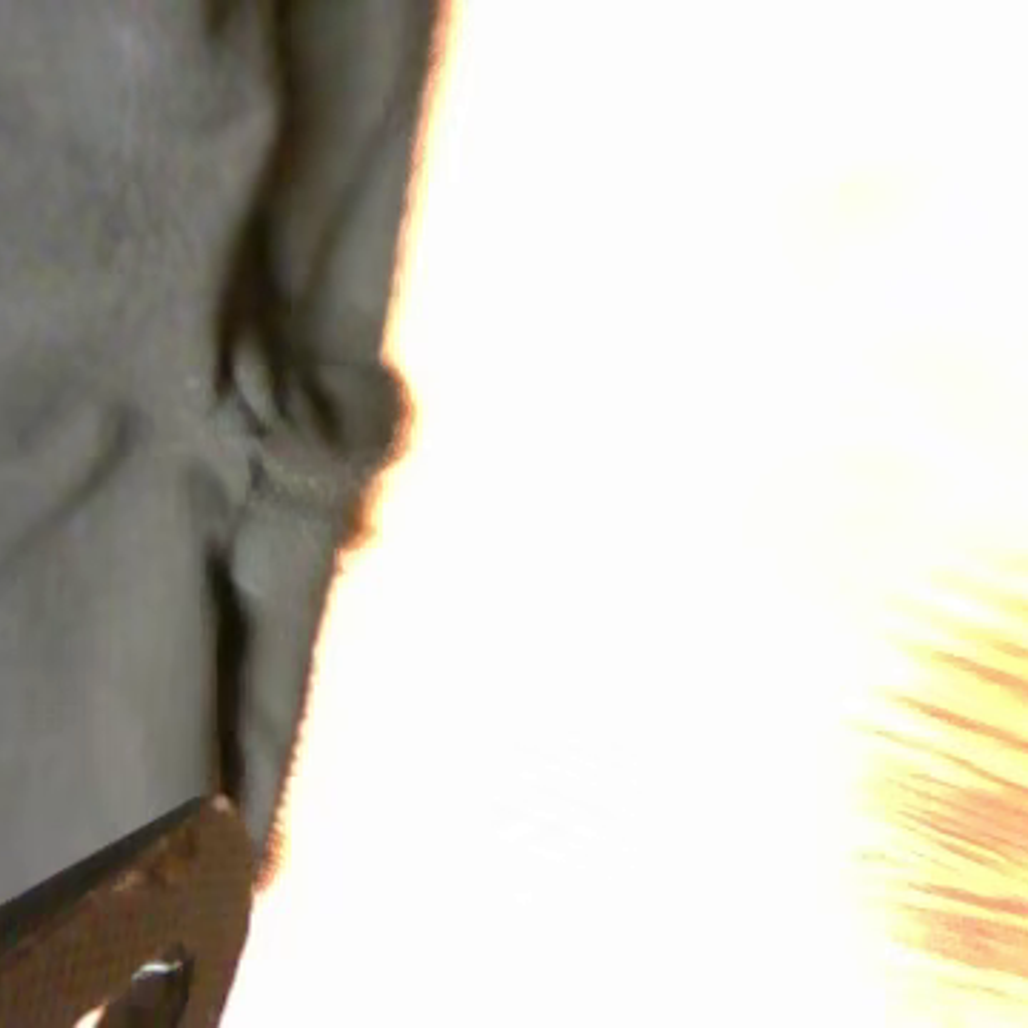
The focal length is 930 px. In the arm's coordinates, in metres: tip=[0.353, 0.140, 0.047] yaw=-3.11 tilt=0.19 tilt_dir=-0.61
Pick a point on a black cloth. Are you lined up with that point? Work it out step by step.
Black cloth: at (75, 187)
Spot straight below the gripper: (698, 644)
Gap right in the picture ≈ -0.093 m
Gap up in the picture ≈ 0.066 m
Picture right, in the arm's axes = (cos(yaw), sin(yaw)) = (cos(-3.11), sin(-3.11)) = (-1.000, -0.032)
Picture up, in the arm's axes = (-sin(yaw), cos(yaw)) = (0.032, -1.000)
Move = gap right * picture right + gap up * picture up = -0.093 * (-1.000, -0.032) + 0.066 * (0.032, -1.000) = (0.095, -0.063) m
Target = tip + move = (0.353, 0.140) + (0.095, -0.063) = (0.448, 0.077) m
Length of the move = sqrt(0.095^2 + (-0.063)^2) = 0.114 m
Lined up (within 0.02 m)? 0.114 >= 0.02, so no
